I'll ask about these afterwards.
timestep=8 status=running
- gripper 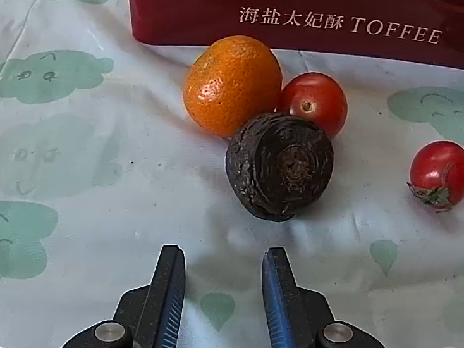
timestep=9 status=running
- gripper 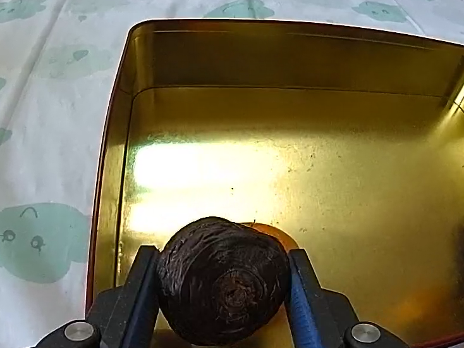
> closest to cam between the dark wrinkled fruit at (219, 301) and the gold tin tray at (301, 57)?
The dark wrinkled fruit
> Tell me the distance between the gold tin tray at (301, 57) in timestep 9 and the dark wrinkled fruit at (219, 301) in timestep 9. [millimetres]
About 170 millimeters
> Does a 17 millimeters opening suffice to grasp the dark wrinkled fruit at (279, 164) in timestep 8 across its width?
No
